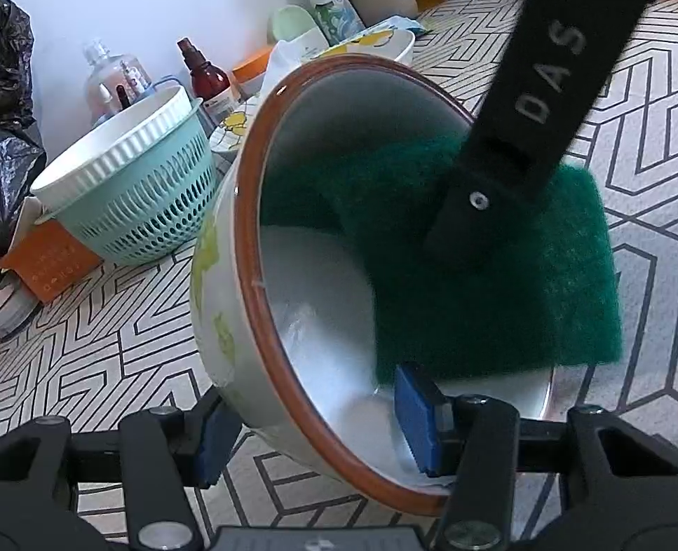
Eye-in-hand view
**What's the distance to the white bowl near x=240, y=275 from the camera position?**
Depth: 87 mm.

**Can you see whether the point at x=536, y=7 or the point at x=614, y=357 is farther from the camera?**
The point at x=614, y=357 is further away.

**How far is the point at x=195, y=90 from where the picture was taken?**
The camera is 565 mm from the point at x=195, y=90.

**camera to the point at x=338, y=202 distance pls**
145 mm or so.

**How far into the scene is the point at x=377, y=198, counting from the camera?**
Its depth is about 144 mm.

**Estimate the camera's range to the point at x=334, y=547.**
It's about 63 mm away.

